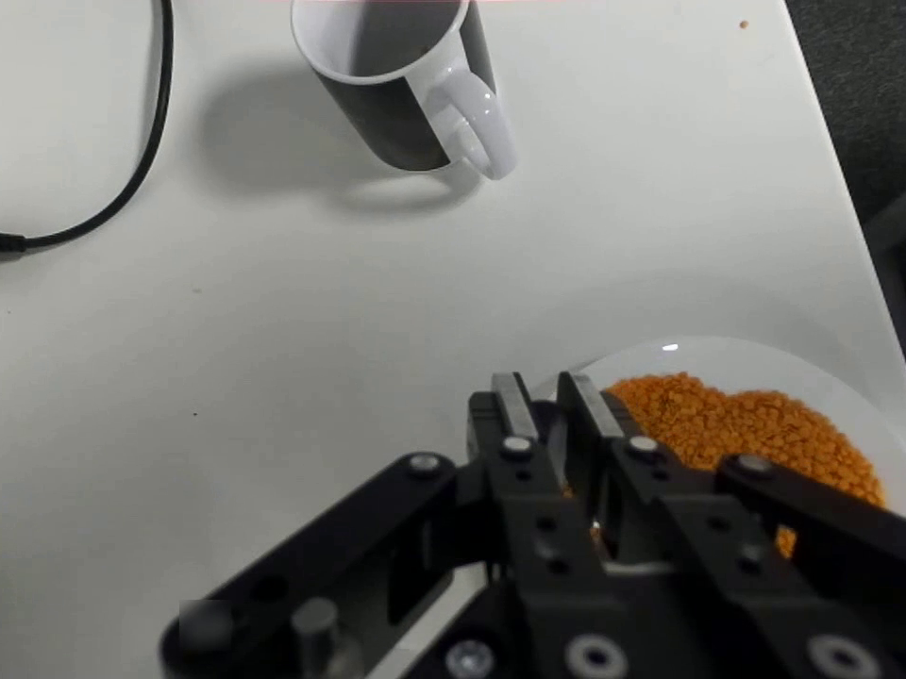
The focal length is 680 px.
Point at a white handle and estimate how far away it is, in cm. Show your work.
Location: (489, 149)
Opposite edges: (460, 69), (501, 178)
Size in the image = sqrt((501 - 460)^2 + (178 - 69)^2) = 116 px
Actual size ≈ 6.0 cm
Distance from the camera = focal length * actual size / size in the image = 680 * 6.0 / 116 = 35.2 cm
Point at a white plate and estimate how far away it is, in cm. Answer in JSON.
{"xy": [732, 364], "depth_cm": 32.2}
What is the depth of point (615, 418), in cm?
14.2
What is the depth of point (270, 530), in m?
0.383
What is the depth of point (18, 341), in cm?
46.1
